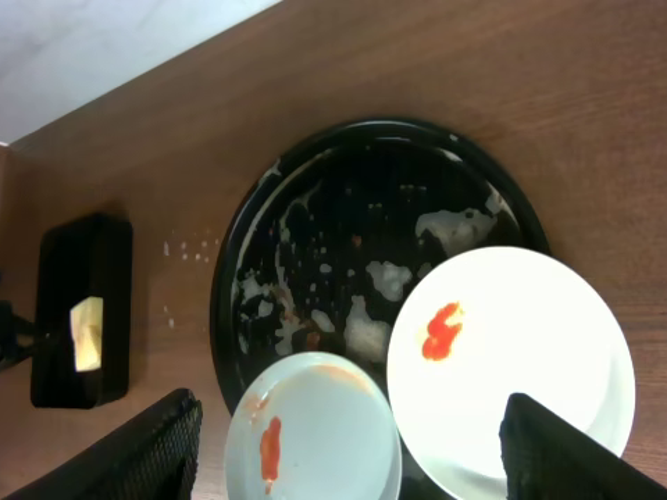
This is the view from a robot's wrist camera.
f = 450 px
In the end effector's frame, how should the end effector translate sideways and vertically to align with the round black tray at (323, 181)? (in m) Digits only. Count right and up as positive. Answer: -0.029, -0.062
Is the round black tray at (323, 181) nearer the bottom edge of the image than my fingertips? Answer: no
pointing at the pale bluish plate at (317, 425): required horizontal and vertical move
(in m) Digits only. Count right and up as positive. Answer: -0.030, -0.260
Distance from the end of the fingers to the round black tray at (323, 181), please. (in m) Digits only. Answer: 0.399
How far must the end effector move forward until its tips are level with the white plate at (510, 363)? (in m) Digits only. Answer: 0.206
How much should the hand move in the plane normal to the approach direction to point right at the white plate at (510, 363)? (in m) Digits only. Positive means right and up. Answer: 0.123, -0.151
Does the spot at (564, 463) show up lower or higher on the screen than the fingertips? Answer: lower
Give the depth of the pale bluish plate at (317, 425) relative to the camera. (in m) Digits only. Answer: 0.429
